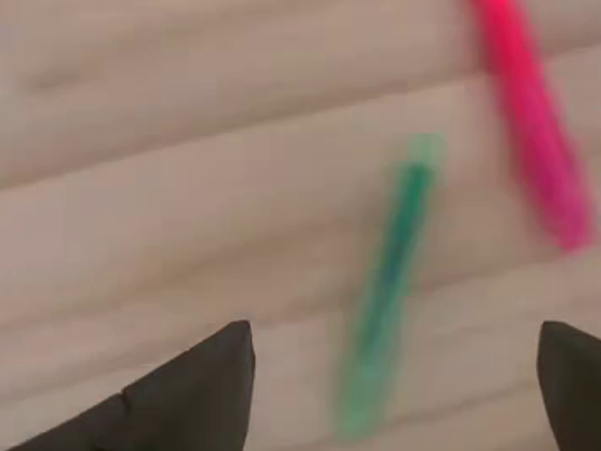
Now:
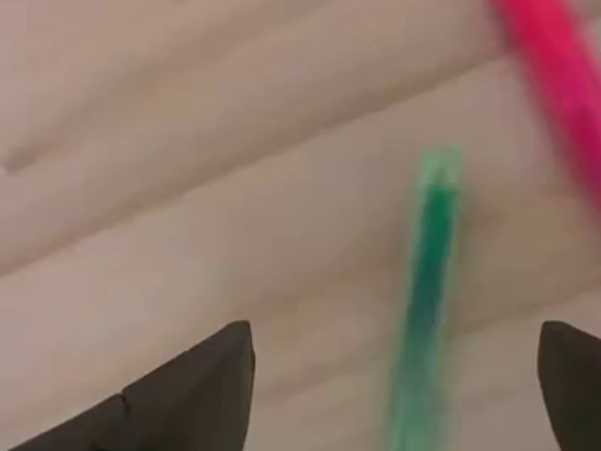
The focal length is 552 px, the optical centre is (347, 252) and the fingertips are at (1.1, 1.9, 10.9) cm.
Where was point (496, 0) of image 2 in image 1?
[479, 29]
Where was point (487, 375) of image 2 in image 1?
[435, 326]
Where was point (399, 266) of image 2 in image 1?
[367, 229]
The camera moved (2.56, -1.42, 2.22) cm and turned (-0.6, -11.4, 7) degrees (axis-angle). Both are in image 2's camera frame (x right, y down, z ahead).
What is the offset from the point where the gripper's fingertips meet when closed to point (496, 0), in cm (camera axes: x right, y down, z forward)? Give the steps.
In image 1: (479, 29)
Lens distortion: small
Corrected for the turn = (479, 29) rotated by (0.6, 11.4, -7) degrees = (572, -15)
Disparity in x = 572 − 496 = 76 px
Pixels from centre = 572 − 347 = 225 px
Depth = (focal length × move right − pixels from centre × move ahead) / disparity = (552 × 2.56 − 225 × 2.22) / 76 = (1413.12 − 499.5) / 76 = 913.62 / 76 = 12.0 cm
Right of the camera = (x − centre x) × depth / focal length = (496 − 347) × 12.0 / 552 = 3.2 cm
Down from the camera = (y − centre y) × depth / focal length = (0 − 252) × 12.0 / 552 = -5.5 cm
Offset = (right, down, depth) − fingertips = (3.2, -5.5, 12.0) − (1.1, 1.9, 10.9) = (2.1, -7.4, 1.1) cm
Is that point where the fingertips would close? no
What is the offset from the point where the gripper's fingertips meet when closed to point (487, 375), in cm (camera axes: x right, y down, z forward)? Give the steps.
In image 1: (435, 326)
Lens distortion: small
Corrected for the turn = (435, 326) rotated by (0.6, 11.4, -7) degrees = (561, 305)
Disparity in x = 561 − 487 = 74 px
Pixels from centre = 561 − 347 = 214 px
Depth = (focal length × move right − pixels from centre × move ahead) / disparity = (552 × 2.56 − 214 × 2.22) / 74 = (1413.12 − 475.08) / 74 = 938.04 / 74 = 12.7 cm
Right of the camera = (x − centre x) × depth / focal length = (487 − 347) × 12.7 / 552 = 3.2 cm
Down from the camera = (y − centre y) × depth / focal length = (375 − 252) × 12.7 / 552 = 2.8 cm
Offset = (right, down, depth) − fingertips = (3.2, 2.8, 12.7) − (1.1, 1.9, 10.9) = (2.1, 0.9, 1.8) cm
Is that point where the fingertips would close? maybe
